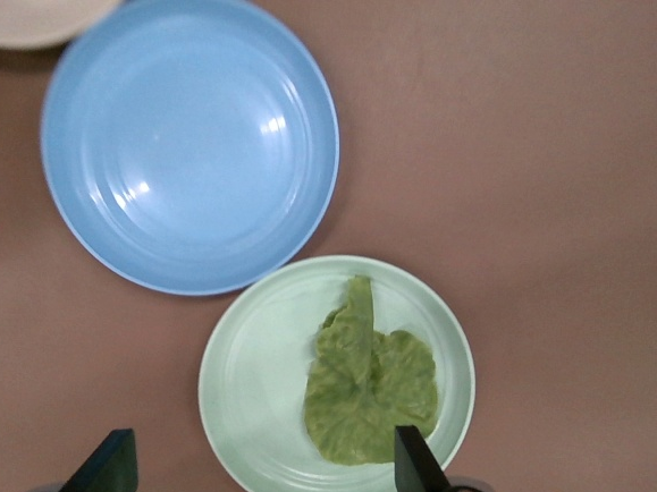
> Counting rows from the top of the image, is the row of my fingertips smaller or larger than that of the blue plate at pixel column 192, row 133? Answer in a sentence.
The row number is larger for the fingertips.
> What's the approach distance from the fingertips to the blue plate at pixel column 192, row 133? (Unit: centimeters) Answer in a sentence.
The along-axis distance from the fingertips to the blue plate at pixel column 192, row 133 works out to 13.9 cm.
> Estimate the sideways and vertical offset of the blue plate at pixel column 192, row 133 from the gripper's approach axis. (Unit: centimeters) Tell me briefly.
You'd move 5.6 cm to the left and 13.6 cm up.
